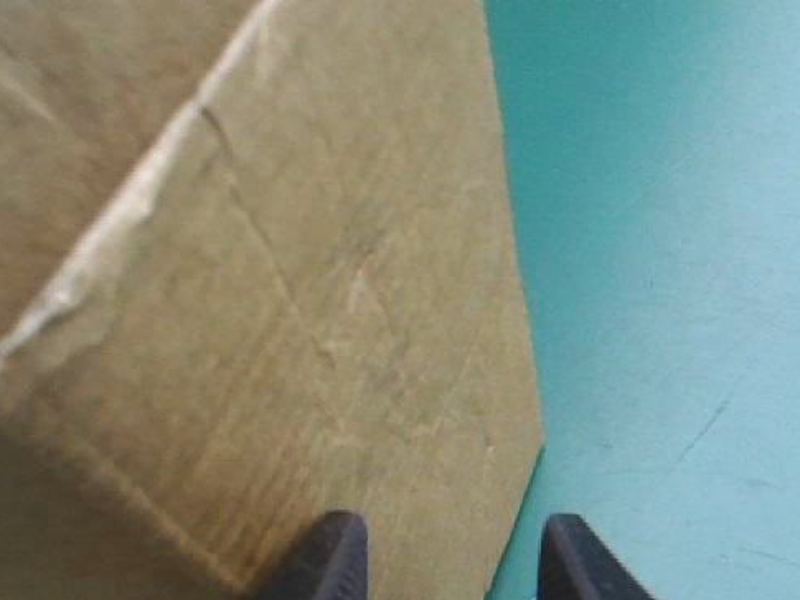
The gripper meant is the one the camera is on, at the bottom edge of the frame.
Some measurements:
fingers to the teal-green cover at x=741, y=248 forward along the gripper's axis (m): 0.175
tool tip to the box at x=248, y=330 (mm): 52
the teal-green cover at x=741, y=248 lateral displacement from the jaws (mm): right: 101
